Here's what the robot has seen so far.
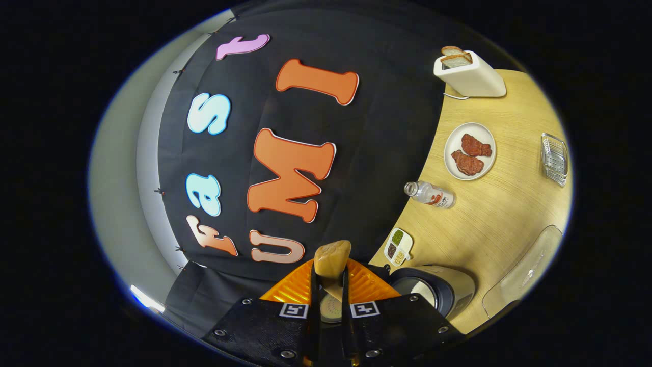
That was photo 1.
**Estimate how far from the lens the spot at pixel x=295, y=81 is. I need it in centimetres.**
approximately 47.1 centimetres

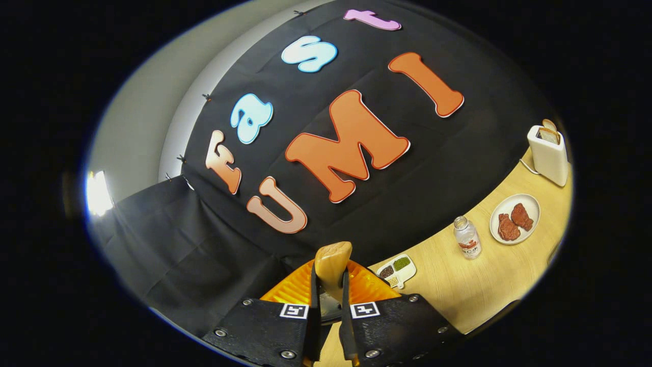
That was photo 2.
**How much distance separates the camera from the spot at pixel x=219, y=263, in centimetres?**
approximately 64.0 centimetres

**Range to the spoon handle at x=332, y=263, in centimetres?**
approximately 10.5 centimetres

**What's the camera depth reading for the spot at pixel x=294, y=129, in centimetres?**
approximately 55.9 centimetres

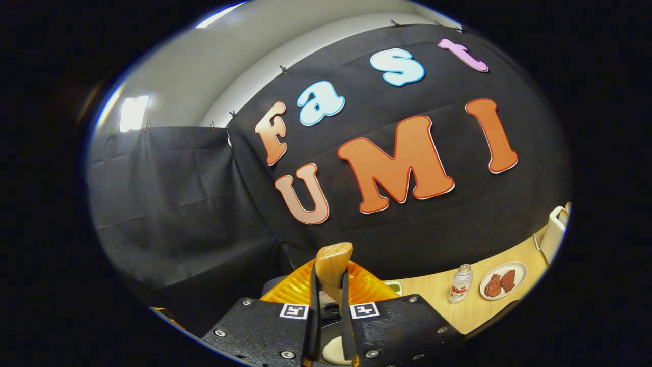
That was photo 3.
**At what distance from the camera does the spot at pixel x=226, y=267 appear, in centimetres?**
approximately 61.1 centimetres

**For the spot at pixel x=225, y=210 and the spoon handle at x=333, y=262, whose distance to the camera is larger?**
the spot at pixel x=225, y=210

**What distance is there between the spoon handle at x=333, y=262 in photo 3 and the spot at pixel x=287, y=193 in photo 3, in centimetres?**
approximately 75.0 centimetres

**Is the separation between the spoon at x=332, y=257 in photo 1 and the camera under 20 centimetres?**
yes

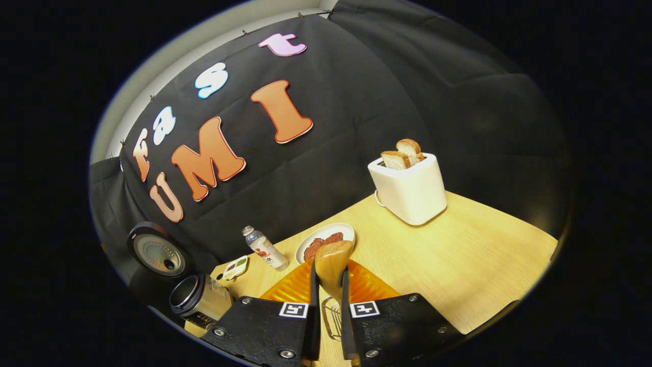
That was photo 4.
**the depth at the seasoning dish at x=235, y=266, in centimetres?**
approximately 57.2 centimetres

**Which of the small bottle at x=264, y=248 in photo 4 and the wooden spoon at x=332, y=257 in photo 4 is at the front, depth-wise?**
the wooden spoon

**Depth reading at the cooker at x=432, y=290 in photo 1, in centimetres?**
approximately 21.8 centimetres

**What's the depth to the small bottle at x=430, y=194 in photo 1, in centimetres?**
approximately 38.6 centimetres

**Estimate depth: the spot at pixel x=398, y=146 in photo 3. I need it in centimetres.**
approximately 51.2 centimetres

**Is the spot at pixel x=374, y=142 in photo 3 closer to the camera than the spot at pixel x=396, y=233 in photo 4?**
no

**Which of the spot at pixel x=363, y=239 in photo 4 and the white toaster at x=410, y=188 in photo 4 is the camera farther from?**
the spot at pixel x=363, y=239 in photo 4

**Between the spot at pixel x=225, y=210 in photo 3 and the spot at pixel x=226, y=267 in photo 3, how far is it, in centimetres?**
approximately 36.3 centimetres

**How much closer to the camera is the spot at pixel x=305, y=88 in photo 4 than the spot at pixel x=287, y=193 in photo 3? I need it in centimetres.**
26.1 centimetres

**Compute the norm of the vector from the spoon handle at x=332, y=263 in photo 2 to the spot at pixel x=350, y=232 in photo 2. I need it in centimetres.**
approximately 59.5 centimetres

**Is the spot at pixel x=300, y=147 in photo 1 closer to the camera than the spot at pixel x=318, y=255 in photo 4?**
no

